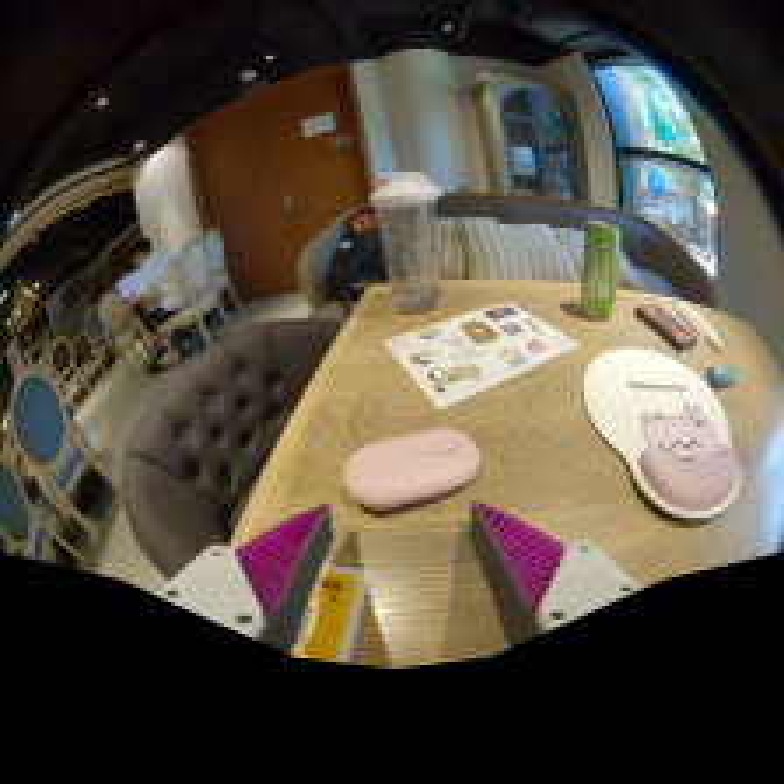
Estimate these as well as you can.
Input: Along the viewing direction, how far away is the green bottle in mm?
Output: 302 mm
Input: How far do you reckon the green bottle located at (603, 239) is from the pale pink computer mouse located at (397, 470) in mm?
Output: 398 mm
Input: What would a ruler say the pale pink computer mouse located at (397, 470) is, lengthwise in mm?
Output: 103 mm
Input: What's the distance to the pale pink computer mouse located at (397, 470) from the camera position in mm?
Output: 222 mm
